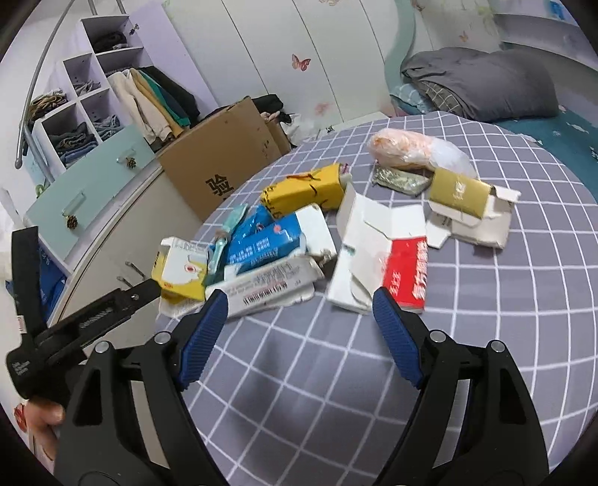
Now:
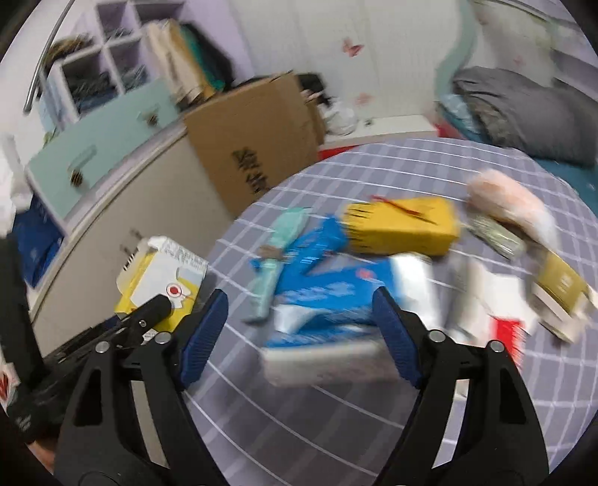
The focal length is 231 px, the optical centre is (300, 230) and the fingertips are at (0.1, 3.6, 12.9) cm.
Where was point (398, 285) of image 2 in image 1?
[297, 228]
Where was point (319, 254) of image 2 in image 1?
[253, 228]
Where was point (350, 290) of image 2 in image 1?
[266, 243]
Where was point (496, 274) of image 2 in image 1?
[394, 207]
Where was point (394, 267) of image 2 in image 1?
[295, 218]
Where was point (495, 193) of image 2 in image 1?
[387, 145]
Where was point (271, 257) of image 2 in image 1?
[221, 238]
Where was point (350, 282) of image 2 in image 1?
[267, 237]
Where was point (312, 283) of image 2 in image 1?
[245, 247]
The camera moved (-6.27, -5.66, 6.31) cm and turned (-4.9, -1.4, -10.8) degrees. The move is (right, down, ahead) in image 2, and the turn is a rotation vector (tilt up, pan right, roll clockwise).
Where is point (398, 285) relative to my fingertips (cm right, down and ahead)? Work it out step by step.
Match in image 1: (297, 228)
Lens distortion: too large to triangulate
Depth by eye ≈ 14.9 cm
Right of the camera ≈ 6.9 cm
Down from the camera ≈ 3.9 cm
From the fingertips = (right, down, depth) − fingertips = (6.9, 3.9, 14.9) − (0.1, 3.6, 12.9) = (6.8, 0.3, 2.0) cm
Is that point where the fingertips would close? no
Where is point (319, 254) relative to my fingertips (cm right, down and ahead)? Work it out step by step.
Match in image 1: (253, 228)
Lens distortion: small
Corrected for the turn = (253, 228) rotated by (4.9, 1.4, 10.8) degrees = (262, 200)
Disparity in x = 262 − 319 = -57 px
Pixels from centre = 262 − 300 = -38 px
Depth = (focal length × move right − pixels from centre × move ahead) / disparity = (231 × (-6.27) − (-38) × 6.31) / (-57) = (-1448.37 − (-239.78)) / (-57) = -1208.59 / (-57) = 21.2 cm
Right of the camera = (x − centre x) × depth / focal length = (319 − 300) × 21.2 / 231 = 1.7 cm
Down from the camera = (y − centre y) × depth / focal length = (254 − 230) × 21.2 / 231 = 2.2 cm
From the fingertips = (right, down, depth) − fingertips = (1.7, 2.2, 21.2) − (0.1, 3.6, 12.9) = (1.6, -1.4, 8.3) cm
Is that point where the fingertips would close? no
